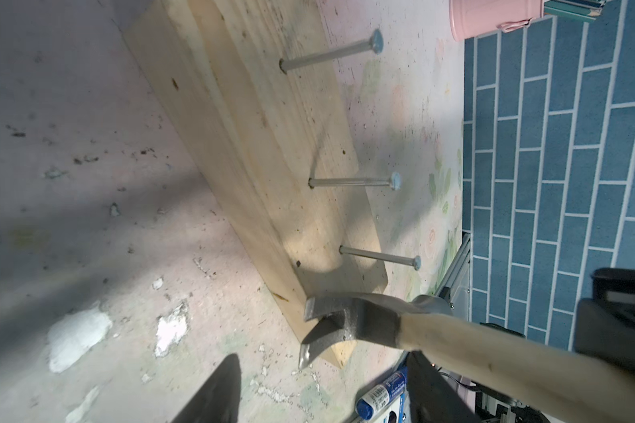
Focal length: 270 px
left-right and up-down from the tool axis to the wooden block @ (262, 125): 26 mm to the left, 65 mm up
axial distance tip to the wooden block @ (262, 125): 53 mm
